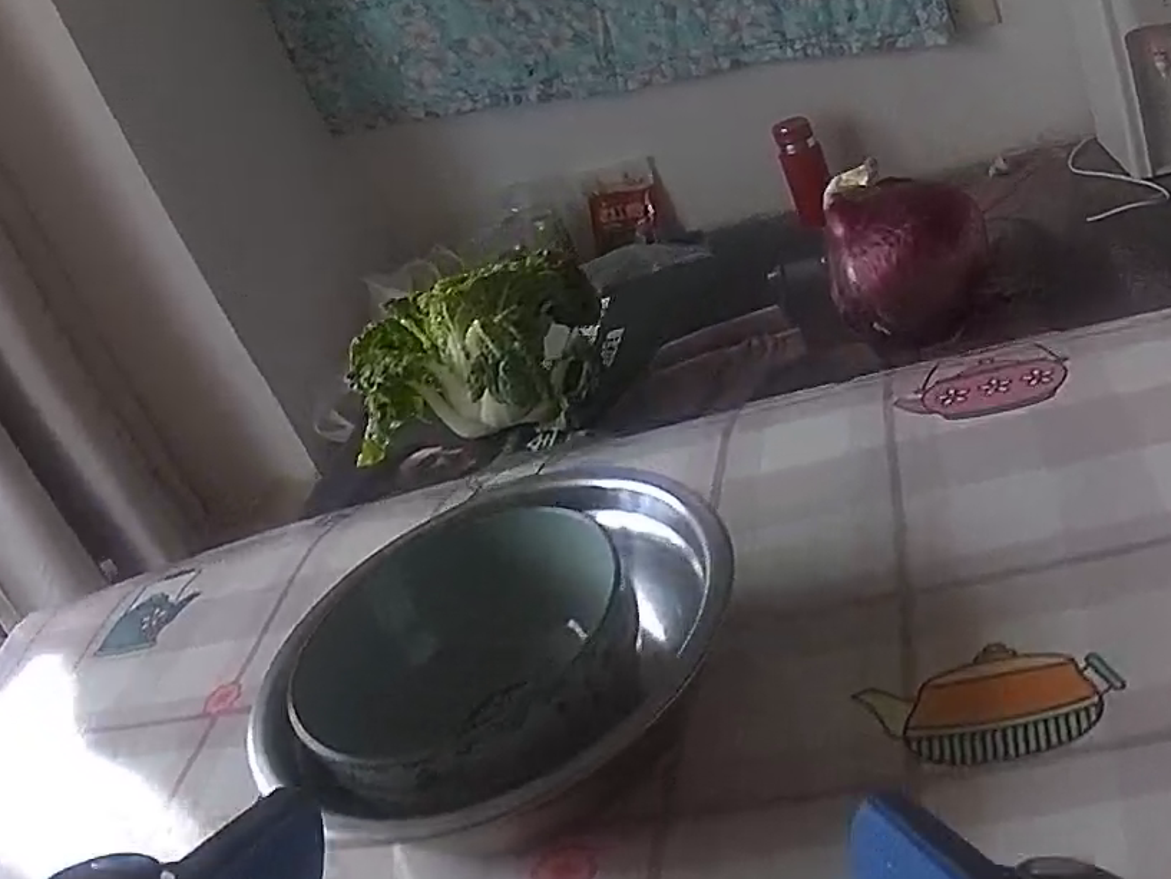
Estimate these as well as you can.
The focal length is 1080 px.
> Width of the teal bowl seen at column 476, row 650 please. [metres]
0.110 metres
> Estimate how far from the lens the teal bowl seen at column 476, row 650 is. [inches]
13.5 inches
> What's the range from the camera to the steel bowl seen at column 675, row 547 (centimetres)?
32.7 centimetres
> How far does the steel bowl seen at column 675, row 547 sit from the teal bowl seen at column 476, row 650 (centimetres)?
7.2 centimetres
